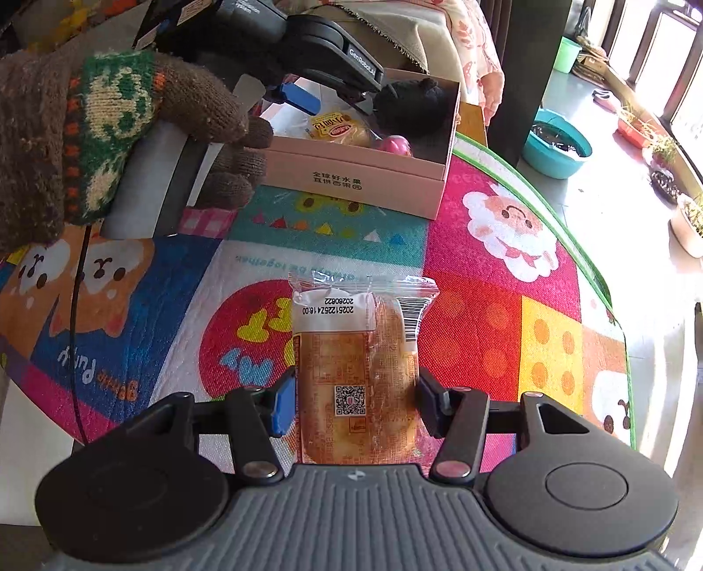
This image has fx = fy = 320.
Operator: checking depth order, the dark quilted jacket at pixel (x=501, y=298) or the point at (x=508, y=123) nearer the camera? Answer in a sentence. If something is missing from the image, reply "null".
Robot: null
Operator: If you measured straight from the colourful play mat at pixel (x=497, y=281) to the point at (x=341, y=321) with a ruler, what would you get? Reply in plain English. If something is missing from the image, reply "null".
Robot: Straight-line distance, the colourful play mat at pixel (x=497, y=281) to the point at (x=341, y=321): 20.5 cm.
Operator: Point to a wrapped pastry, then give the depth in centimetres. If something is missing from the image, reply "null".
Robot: (x=356, y=374), 11.8 cm
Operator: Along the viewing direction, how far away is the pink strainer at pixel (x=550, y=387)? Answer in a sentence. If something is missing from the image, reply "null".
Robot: null
